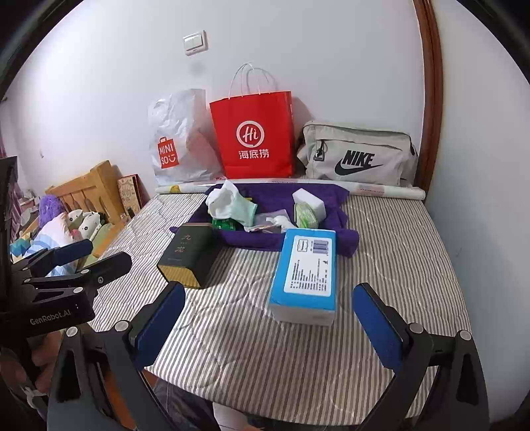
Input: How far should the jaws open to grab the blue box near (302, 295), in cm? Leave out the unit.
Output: 8.8
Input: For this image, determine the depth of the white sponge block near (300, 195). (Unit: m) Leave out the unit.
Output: 0.456
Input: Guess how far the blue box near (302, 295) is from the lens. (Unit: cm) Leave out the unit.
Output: 25.8
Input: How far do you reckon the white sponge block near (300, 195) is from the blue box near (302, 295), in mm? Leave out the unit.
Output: 257
